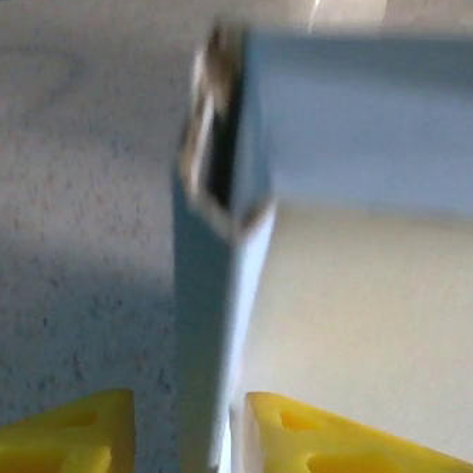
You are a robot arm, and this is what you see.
planar fingertip move to the paper box at 373,189 ... 1.4 cm to the right / 5.6 cm up
